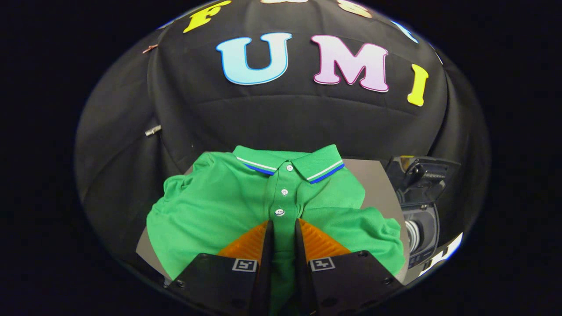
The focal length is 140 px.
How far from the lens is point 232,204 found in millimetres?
150

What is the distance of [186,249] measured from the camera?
0.305 ft

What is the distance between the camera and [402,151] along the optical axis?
2.301ft

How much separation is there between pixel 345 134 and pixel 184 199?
72.1 cm

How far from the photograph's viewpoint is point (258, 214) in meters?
0.147

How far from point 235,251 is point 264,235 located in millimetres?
32

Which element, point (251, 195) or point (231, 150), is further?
point (231, 150)

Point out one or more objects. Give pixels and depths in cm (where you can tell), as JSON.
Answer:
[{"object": "green polo shirt", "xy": [246, 201], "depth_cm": 15.9}, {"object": "washing machine", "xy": [421, 210]}]

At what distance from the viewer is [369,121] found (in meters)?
0.602

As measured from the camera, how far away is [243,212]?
14.4 centimetres

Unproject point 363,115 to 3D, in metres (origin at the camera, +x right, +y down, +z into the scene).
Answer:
(0.381, -0.268, 0.584)

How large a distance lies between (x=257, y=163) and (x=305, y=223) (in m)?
0.110

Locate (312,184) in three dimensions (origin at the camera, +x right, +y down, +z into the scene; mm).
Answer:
(34, 29, 171)

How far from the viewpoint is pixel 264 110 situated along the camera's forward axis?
0.602 meters

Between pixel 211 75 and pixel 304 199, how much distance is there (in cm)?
67.8

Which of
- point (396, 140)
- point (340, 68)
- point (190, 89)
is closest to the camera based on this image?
point (340, 68)

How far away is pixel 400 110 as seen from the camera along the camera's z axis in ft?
1.693

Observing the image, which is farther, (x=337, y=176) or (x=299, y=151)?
(x=299, y=151)
